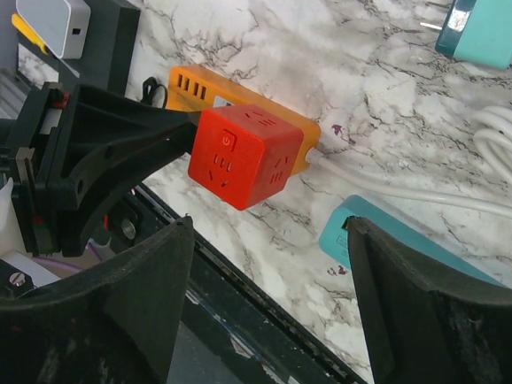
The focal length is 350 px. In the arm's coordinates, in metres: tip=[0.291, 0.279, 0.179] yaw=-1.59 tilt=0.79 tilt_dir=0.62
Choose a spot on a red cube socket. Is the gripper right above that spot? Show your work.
Red cube socket: at (246, 148)
Spot straight below the gripper: (383, 157)
Error right in the picture ~ -0.068 m
Error up in the picture ~ 0.018 m
Picture right, in the arm's axes = (cos(yaw), sin(yaw)) = (cos(-1.59), sin(-1.59)) = (-0.019, -1.000)
Picture up, in the arm's axes = (-sin(yaw), cos(yaw)) = (1.000, -0.019)
Move = error right * picture right + error up * picture up = -0.068 * (-0.019, -1.000) + 0.018 * (1.000, -0.019) = (0.019, 0.068) m
Target = tip + move = (0.291, 0.279) + (0.019, 0.068) = (0.310, 0.347) m
Length of the move = sqrt(0.019**2 + 0.068**2) = 0.071 m
Lined up (within 0.02 m)? 0.071 >= 0.02, so no
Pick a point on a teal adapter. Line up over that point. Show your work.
Teal adapter: at (333, 238)
Spot straight below the gripper: (383, 157)
Error right in the picture ~ -0.031 m
Error up in the picture ~ -0.067 m
Picture right, in the arm's axes = (cos(yaw), sin(yaw)) = (cos(-1.59), sin(-1.59)) = (-0.019, -1.000)
Picture up, in the arm's axes = (-sin(yaw), cos(yaw)) = (1.000, -0.019)
Move = error right * picture right + error up * picture up = -0.031 * (-0.019, -1.000) + (-0.067) * (1.000, -0.019) = (-0.066, 0.032) m
Target = tip + move = (0.291, 0.279) + (-0.066, 0.032) = (0.225, 0.311) m
Length of the move = sqrt((-0.066)**2 + 0.032**2) = 0.073 m
Lined up before the move (within 0.02 m)? 0.073 >= 0.02, so no
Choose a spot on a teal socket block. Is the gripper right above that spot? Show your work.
Teal socket block: at (487, 22)
Spot straight below the gripper: (383, 157)
Error right in the picture ~ 0.066 m
Error up in the picture ~ 0.093 m
Picture right, in the arm's axes = (cos(yaw), sin(yaw)) = (cos(-1.59), sin(-1.59)) = (-0.019, -1.000)
Picture up, in the arm's axes = (-sin(yaw), cos(yaw)) = (1.000, -0.019)
Move = error right * picture right + error up * picture up = 0.066 * (-0.019, -1.000) + 0.093 * (1.000, -0.019) = (0.092, -0.068) m
Target = tip + move = (0.291, 0.279) + (0.092, -0.068) = (0.383, 0.211) m
Length of the move = sqrt(0.092**2 + (-0.068)**2) = 0.114 m
Lined up (within 0.02 m)? 0.114 >= 0.02, so no
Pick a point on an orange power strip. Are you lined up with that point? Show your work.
Orange power strip: at (197, 88)
Spot straight below the gripper: (383, 157)
Error right in the picture ~ -0.172 m
Error up in the picture ~ 0.058 m
Picture right, in the arm's axes = (cos(yaw), sin(yaw)) = (cos(-1.59), sin(-1.59)) = (-0.019, -1.000)
Picture up, in the arm's axes = (-sin(yaw), cos(yaw)) = (1.000, -0.019)
Move = error right * picture right + error up * picture up = -0.172 * (-0.019, -1.000) + 0.058 * (1.000, -0.019) = (0.061, 0.171) m
Target = tip + move = (0.291, 0.279) + (0.061, 0.171) = (0.352, 0.450) m
Length of the move = sqrt(0.061**2 + 0.171**2) = 0.182 m
Lined up (within 0.02 m)? 0.182 >= 0.02, so no
